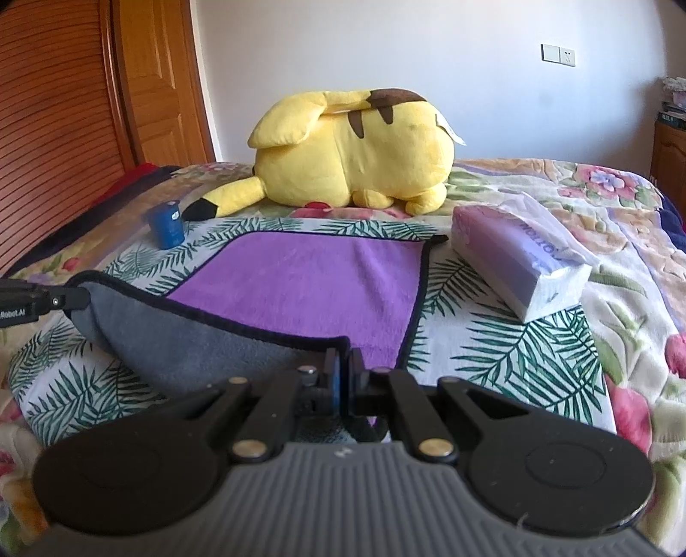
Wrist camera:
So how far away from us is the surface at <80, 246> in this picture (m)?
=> Approximately 0.486 m.
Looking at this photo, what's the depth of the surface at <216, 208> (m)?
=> Somewhere near 0.513 m.
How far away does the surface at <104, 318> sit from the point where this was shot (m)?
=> Around 0.184 m.
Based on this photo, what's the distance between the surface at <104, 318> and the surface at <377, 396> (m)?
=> About 0.208 m, straight-line.
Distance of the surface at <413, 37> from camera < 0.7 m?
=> no
